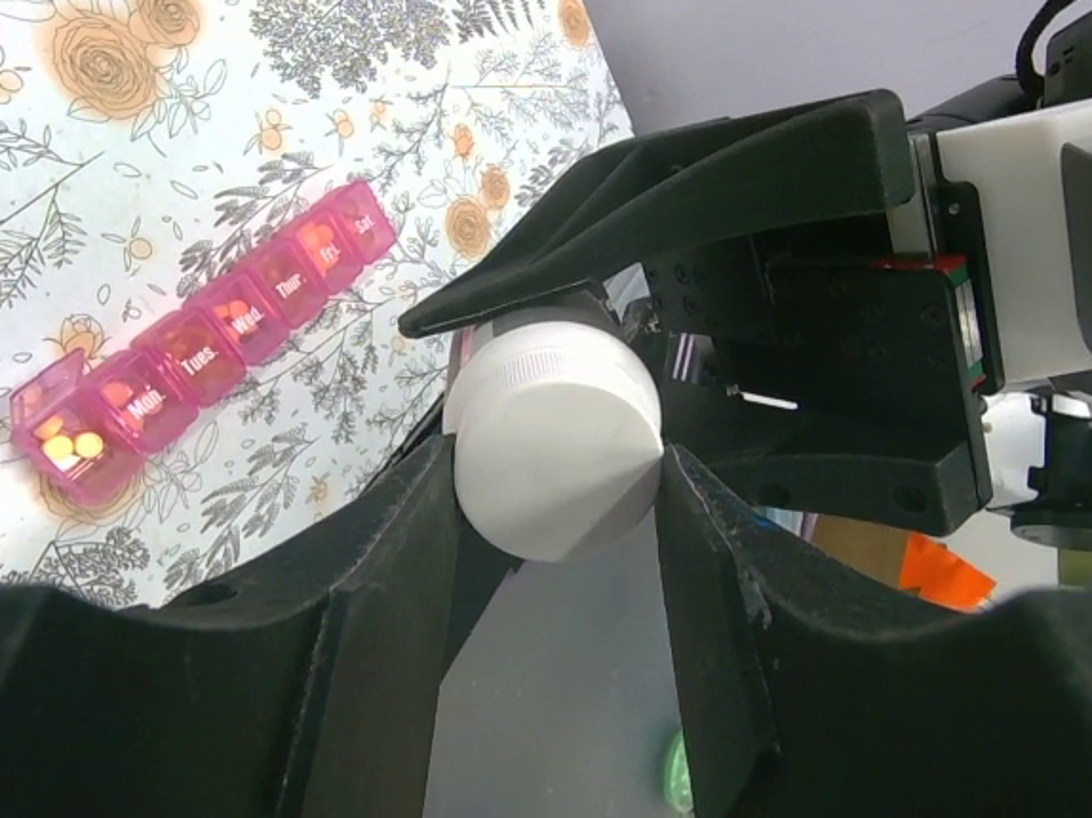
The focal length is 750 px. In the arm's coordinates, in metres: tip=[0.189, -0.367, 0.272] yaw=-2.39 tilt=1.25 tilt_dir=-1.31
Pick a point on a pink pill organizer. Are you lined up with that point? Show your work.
Pink pill organizer: at (88, 428)
Where the gripper would land if lowered straight down: (558, 458)
Offset right in the image: about 0.004 m
Offset up in the image: about 0.010 m
Image right, in the arm's axes = (cos(yaw), sin(yaw)) = (cos(-2.39), sin(-2.39)) = (-0.731, -0.683)
Image up, in the arm's axes = (-sin(yaw), cos(yaw)) = (0.683, -0.731)
Move = offset right * image right + offset up * image up = 0.004 * (-0.731, -0.683) + 0.010 * (0.683, -0.731) = (0.004, -0.010) m
Target = tip + move = (0.189, -0.367) + (0.004, -0.010) = (0.193, -0.377) m
Distance to move = sqrt(0.004^2 + (-0.010)^2) = 0.011 m
Lined up (within 0.02 m)? 0.011 < 0.02, so yes
